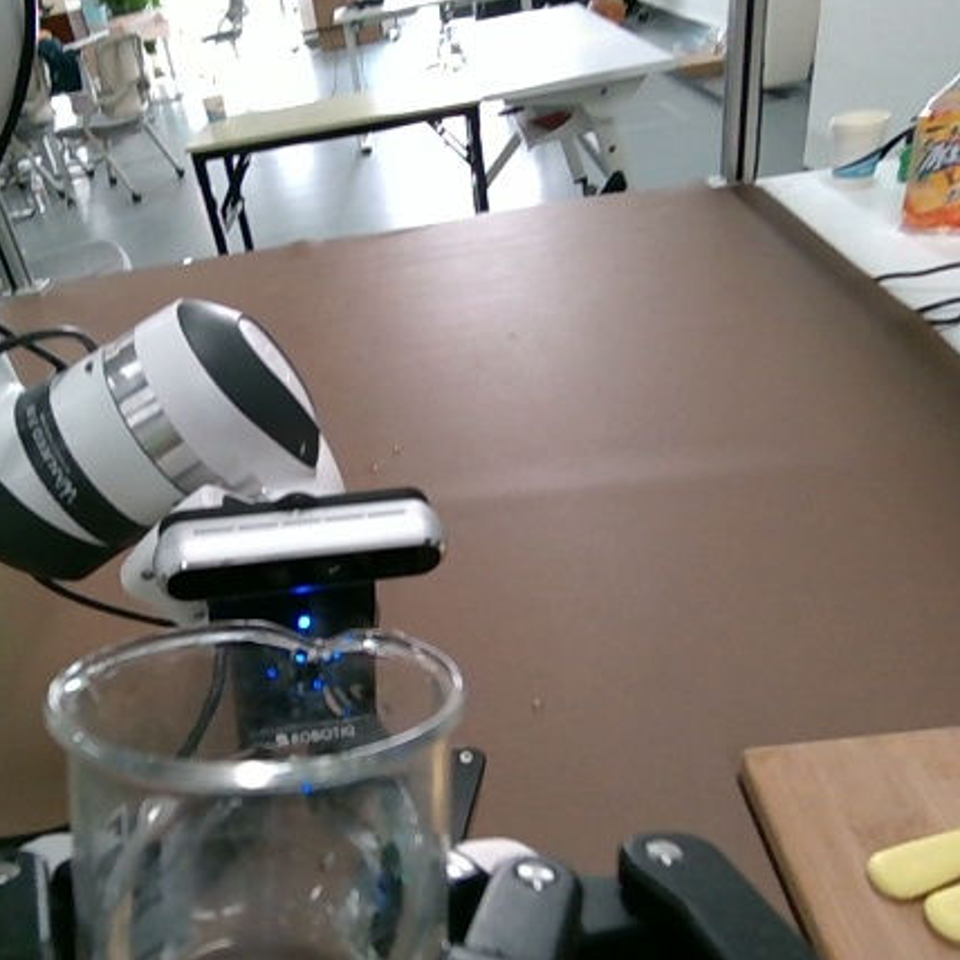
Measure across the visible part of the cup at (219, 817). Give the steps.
Physical size ≈ 5.2 cm
Endpoints: (72, 817), (447, 817)
Size in pixels = 447 - 72 = 375 px
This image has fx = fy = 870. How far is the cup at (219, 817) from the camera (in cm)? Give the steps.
Depth = focal length × physical size / size in pixels = 870 × 5.2 / 375 = 12.1 cm
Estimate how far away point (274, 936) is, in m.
0.11
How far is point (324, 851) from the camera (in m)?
0.11
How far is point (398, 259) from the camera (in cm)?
126.2
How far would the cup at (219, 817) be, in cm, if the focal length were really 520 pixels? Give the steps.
Depth = focal length × physical size / size in pixels = 520 × 5.2 / 375 = 7.2 cm
